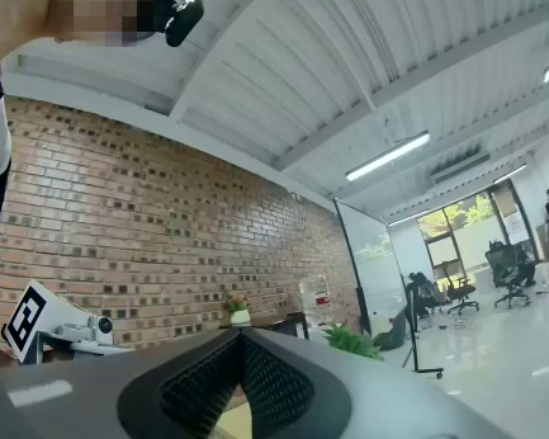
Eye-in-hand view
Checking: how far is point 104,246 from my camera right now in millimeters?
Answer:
776 millimetres
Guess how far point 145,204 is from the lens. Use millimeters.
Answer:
1053 millimetres
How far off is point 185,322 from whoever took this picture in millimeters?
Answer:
949 millimetres
